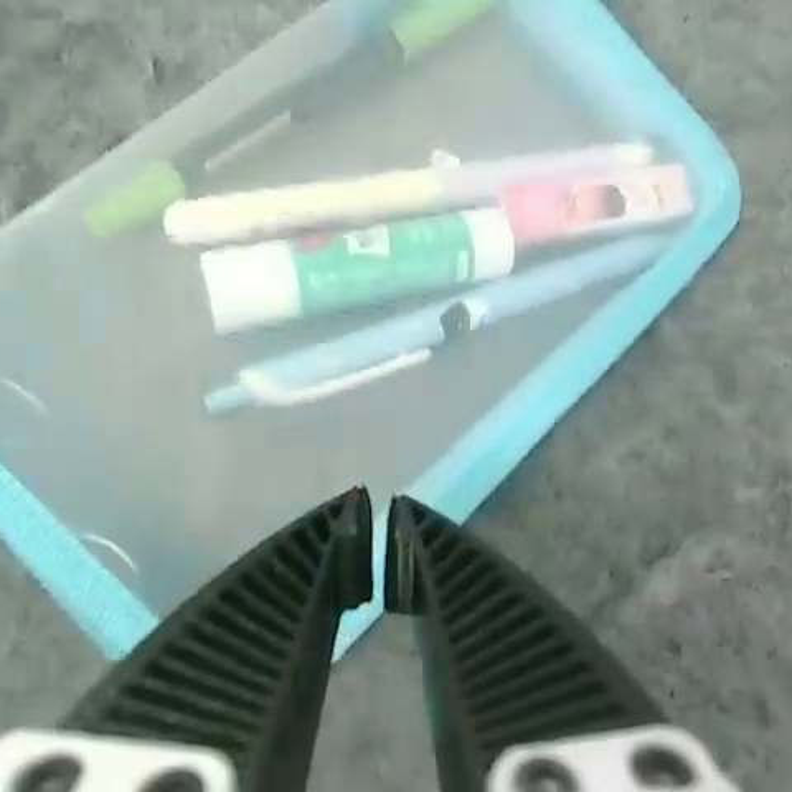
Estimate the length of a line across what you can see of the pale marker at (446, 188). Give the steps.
Physical size ≈ 15.0 cm
Edges: (164, 227), (649, 161)
Apparent size = √((649 - 164)² + (227 - 161)²) = 489 px
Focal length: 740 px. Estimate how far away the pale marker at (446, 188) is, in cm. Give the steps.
Depth = focal length × physical size / apparent size = 740 × 15.0 / 489 = 22.7 cm
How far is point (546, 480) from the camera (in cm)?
21.0
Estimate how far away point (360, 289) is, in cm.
20.6
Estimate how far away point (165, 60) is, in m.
0.22
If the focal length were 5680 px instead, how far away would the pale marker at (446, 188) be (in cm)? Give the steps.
Depth = focal length × physical size / apparent size = 5680 × 15.0 / 489 = 174.2 cm
